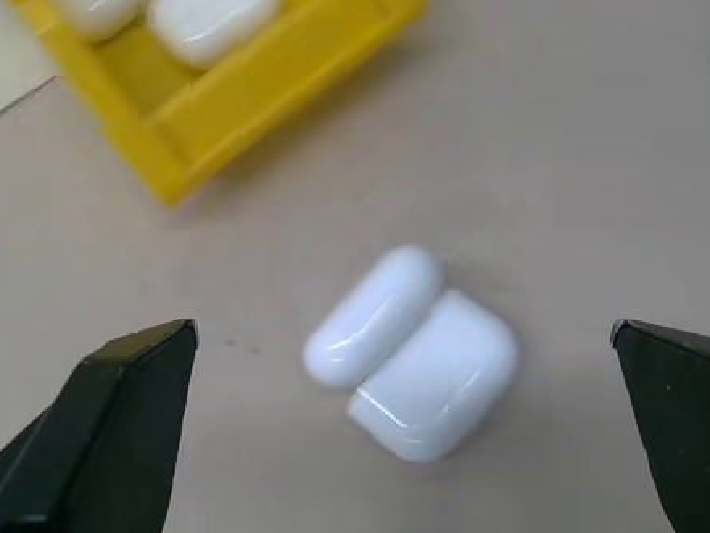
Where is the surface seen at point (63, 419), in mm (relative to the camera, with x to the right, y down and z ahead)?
(-30, 16, 64)

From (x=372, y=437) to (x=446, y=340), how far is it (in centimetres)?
3.6

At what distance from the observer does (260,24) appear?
241 millimetres

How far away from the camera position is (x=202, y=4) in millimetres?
247

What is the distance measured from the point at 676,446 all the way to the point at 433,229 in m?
0.132

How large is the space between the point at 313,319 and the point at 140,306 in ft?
0.197

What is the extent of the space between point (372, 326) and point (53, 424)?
0.117 metres

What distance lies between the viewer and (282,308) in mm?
204

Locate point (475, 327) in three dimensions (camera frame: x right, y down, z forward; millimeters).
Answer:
(33, 17, 177)

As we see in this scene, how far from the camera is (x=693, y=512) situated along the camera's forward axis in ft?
0.263

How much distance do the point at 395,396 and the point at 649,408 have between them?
0.286 feet

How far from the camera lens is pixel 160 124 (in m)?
0.197

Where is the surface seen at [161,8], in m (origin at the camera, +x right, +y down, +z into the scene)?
(-0.075, -0.100, 0.251)

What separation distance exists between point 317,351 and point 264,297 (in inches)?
1.41

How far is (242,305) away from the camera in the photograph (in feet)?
0.677

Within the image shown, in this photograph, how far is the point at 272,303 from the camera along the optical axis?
0.205 meters

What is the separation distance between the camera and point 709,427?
7.8cm

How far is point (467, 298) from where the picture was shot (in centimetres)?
19.9
